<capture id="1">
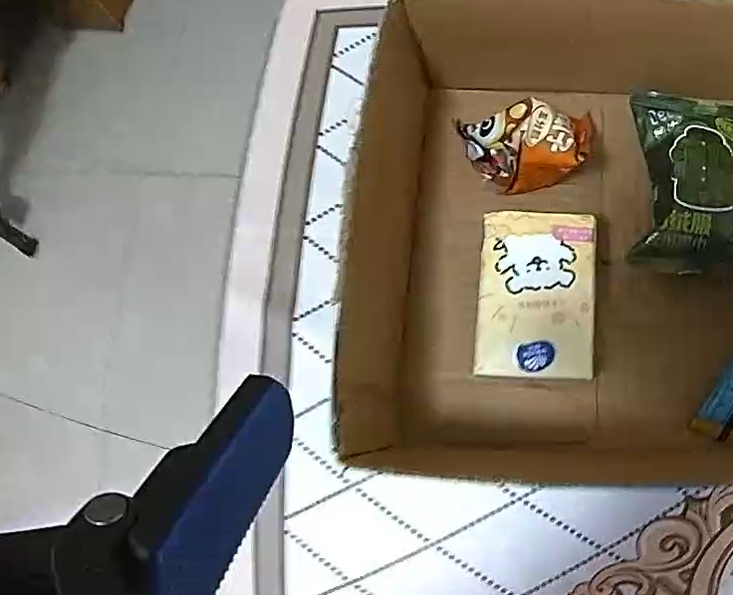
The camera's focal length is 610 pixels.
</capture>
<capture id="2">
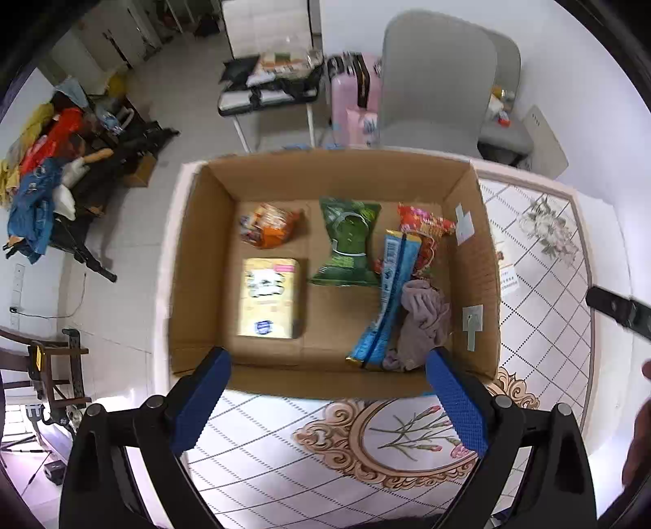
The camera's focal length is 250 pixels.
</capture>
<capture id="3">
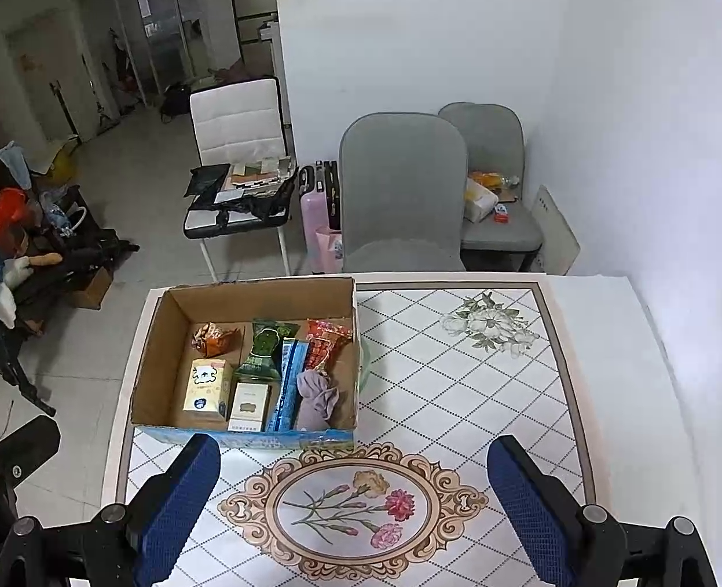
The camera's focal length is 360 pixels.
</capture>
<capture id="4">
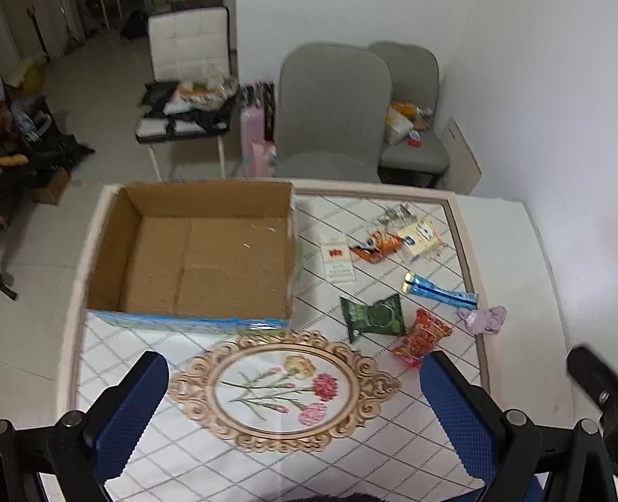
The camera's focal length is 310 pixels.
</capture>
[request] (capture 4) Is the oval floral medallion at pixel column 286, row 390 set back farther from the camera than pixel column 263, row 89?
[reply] no
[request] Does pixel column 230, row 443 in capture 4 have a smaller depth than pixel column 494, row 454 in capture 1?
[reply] no
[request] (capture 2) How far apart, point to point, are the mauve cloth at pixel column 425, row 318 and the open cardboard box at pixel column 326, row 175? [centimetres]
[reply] approx. 20.6 centimetres
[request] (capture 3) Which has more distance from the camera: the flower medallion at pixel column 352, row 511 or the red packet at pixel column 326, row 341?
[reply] the red packet
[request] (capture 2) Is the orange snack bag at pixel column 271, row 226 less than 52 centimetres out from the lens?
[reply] yes
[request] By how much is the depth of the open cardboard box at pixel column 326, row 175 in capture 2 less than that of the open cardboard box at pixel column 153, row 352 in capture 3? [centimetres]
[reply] 20.8 centimetres
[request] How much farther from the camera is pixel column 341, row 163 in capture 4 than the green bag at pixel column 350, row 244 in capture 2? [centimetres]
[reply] 83.4 centimetres
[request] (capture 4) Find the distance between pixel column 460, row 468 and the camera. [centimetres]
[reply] approx. 41.4 centimetres
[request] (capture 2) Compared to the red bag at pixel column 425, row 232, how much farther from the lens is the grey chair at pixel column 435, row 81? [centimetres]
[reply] approx. 24.5 centimetres
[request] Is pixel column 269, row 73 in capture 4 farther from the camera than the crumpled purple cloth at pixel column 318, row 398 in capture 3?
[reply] yes
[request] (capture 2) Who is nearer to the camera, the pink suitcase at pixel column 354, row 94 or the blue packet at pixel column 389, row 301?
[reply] the blue packet
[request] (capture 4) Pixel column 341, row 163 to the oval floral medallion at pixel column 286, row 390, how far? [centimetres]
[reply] approx. 87.9 centimetres
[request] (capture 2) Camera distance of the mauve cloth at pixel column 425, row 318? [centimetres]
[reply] approx. 25.0 centimetres
